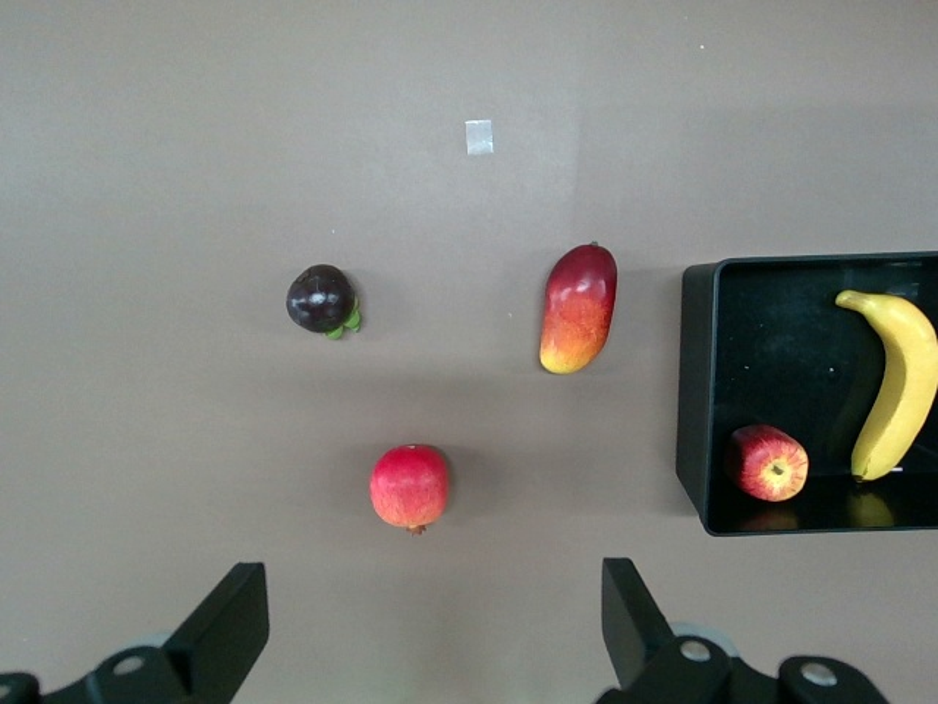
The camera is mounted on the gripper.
- Using the long red-and-yellow mango-like fruit located at 581,282 as the anchor, say whether the pomegranate located at 408,477 is right or left of it in the image.
- left
- Quick one: down or up in the image to get the gripper clear of the long red-and-yellow mango-like fruit located at 581,282?
- down
- Which direction on screen, down or up, brings the long red-and-yellow mango-like fruit located at 581,282 to the pomegranate located at 408,477?
- down
